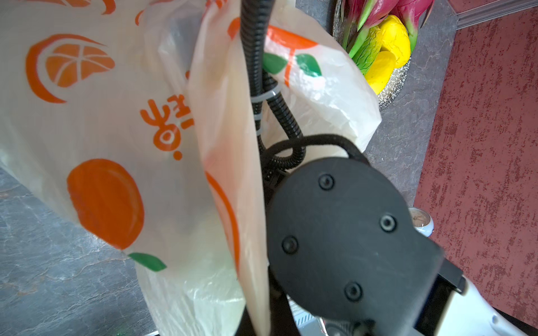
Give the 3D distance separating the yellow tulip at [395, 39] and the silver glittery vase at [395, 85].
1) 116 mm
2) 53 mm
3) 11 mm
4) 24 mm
1)

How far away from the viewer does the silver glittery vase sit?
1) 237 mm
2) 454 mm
2)

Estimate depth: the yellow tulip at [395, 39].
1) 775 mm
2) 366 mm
2)

